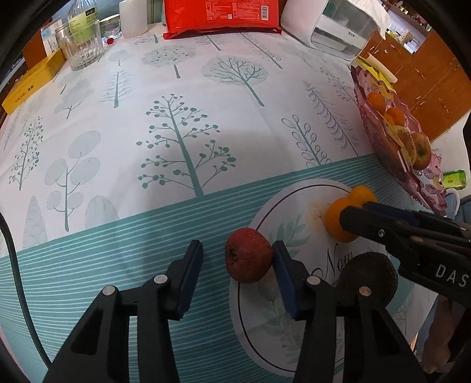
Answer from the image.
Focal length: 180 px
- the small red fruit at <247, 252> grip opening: 1 inch
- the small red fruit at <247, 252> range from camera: 4 inches
